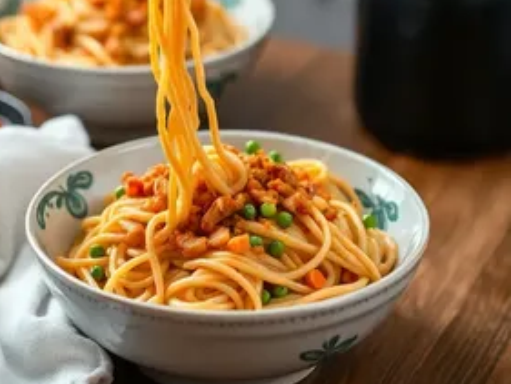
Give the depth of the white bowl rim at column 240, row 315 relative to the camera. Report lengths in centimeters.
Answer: Maybe 88.9 centimeters.
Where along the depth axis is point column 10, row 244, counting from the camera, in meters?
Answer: That's 1.049 meters.
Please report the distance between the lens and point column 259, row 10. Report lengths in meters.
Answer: Point column 259, row 10 sits about 1.298 meters away.
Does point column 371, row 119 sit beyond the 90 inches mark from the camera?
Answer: no
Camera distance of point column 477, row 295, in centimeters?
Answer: Roughly 104.8 centimeters from the viewpoint.
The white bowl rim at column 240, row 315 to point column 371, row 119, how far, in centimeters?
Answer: Roughly 34.7 centimeters.
